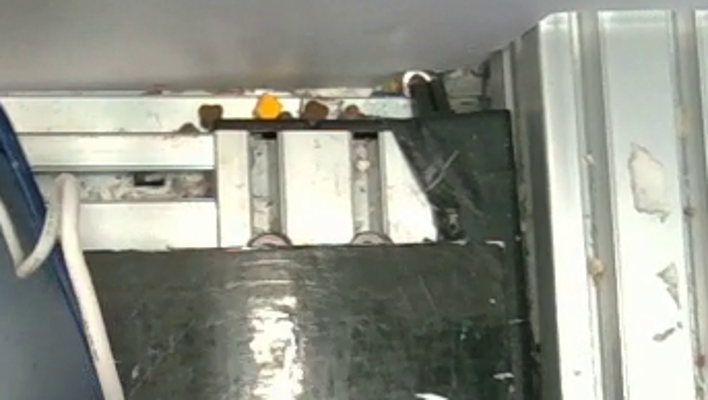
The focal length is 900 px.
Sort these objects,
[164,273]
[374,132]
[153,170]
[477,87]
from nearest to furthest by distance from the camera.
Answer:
[164,273]
[153,170]
[374,132]
[477,87]

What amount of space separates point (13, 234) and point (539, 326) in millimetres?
143

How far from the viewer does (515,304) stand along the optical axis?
256 mm

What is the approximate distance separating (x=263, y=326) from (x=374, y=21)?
83 mm

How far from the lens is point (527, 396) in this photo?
0.821 ft

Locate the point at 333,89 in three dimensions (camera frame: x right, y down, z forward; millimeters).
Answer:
(-7, -32, 276)

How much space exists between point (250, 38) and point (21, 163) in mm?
87

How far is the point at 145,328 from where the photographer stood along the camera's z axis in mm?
219

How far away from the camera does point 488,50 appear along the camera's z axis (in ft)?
0.925

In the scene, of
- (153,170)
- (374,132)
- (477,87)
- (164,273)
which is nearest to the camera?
(164,273)

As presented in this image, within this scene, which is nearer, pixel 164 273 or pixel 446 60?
pixel 164 273

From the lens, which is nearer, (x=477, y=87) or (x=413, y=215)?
(x=413, y=215)

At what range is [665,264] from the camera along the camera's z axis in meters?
0.269

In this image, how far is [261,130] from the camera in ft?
0.846

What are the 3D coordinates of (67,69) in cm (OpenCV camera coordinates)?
(-7.6, -3.5, 23.4)

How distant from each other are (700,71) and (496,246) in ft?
0.255

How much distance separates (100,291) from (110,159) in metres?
0.043

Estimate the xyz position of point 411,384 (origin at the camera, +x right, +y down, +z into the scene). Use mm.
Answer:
(15, 49, 240)

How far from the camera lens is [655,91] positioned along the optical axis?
27.7cm

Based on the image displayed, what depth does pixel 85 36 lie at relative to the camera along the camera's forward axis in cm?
21.7

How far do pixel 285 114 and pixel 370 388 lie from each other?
83 mm

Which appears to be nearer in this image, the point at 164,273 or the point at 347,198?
the point at 164,273

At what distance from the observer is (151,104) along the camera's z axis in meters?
0.255
